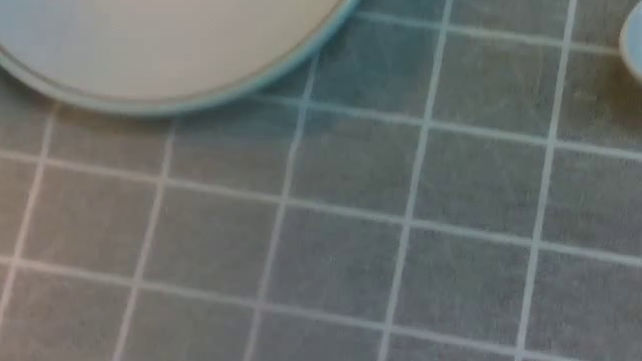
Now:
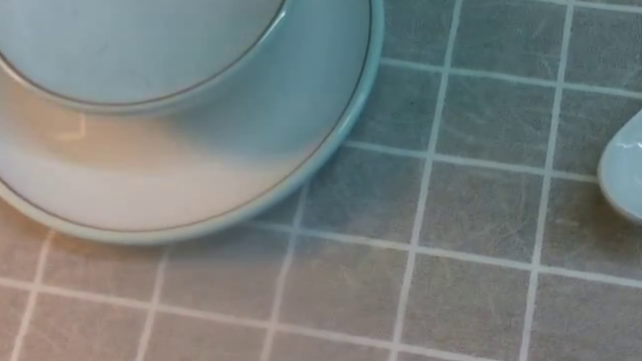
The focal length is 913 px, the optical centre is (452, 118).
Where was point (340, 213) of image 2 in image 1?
[351, 86]
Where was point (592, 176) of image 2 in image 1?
[612, 48]
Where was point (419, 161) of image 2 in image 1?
[432, 33]
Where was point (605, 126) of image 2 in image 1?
out of view
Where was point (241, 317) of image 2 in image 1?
[252, 190]
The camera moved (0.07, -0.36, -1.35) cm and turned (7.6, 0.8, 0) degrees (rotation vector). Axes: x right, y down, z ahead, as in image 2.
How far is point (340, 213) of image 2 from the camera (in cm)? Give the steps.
In image 1: (351, 86)
Lens distortion: small
Without the rotation = (351, 86) rotated by (-7.6, -0.8, 0) degrees = (338, 207)
Shift in y = 207 - 213 = -6 px, too small to triangulate
Estimated depth: about 36.8 cm
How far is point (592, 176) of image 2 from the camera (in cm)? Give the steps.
In image 1: (612, 48)
Lens distortion: small
Without the rotation = (612, 48) rotated by (-7.6, -0.8, 0) degrees = (599, 169)
Shift in x = 599 - 592 = 7 px, too small to triangulate
Estimated depth: about 36.8 cm
